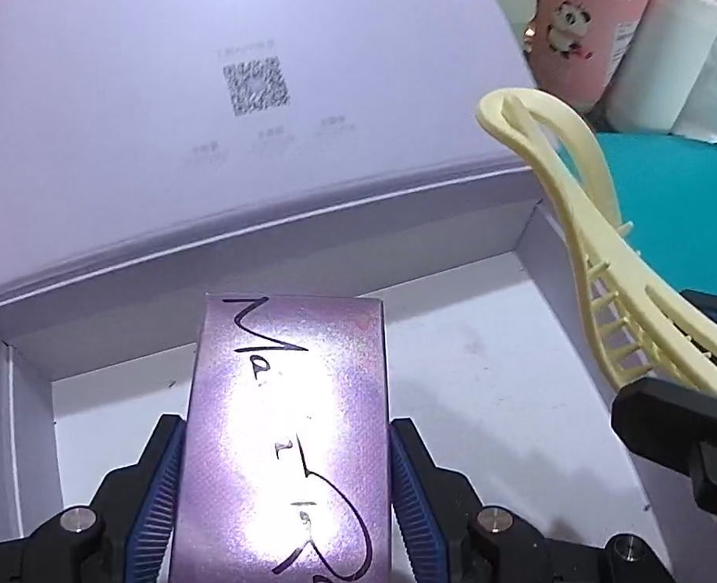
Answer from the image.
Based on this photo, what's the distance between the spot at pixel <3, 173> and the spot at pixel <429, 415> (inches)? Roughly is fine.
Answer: Around 7 in.
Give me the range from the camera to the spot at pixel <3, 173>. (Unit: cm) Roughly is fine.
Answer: I'd estimate 12 cm.
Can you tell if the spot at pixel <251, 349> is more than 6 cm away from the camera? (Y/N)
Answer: Y
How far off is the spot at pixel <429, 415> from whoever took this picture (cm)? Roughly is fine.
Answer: About 17 cm from the camera.
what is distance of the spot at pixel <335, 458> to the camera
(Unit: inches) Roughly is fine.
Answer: It's about 4 in away.
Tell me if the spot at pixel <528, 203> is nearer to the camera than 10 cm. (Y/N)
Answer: N
